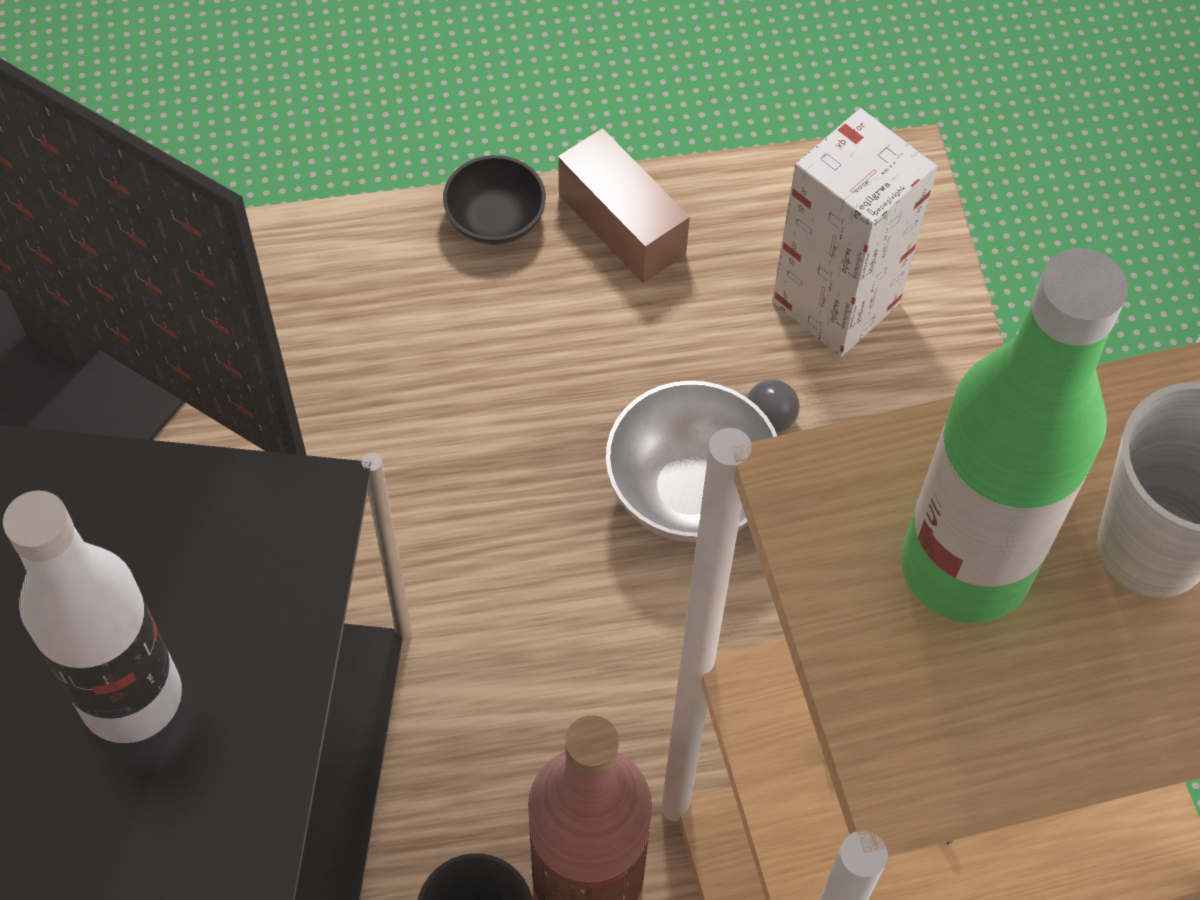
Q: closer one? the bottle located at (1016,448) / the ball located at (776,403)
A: bottle
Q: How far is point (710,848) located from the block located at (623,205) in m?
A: 0.52
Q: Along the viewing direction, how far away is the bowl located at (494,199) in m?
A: 1.64
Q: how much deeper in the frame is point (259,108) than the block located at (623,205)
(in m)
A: 0.96
